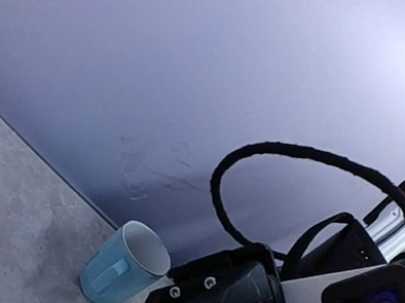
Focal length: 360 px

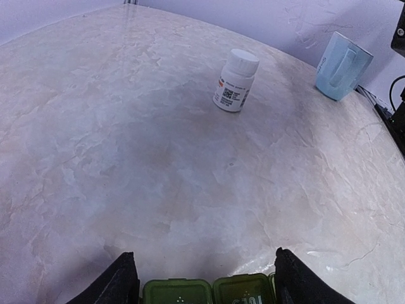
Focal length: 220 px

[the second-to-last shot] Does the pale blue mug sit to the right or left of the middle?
left
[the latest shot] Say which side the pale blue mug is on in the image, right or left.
right
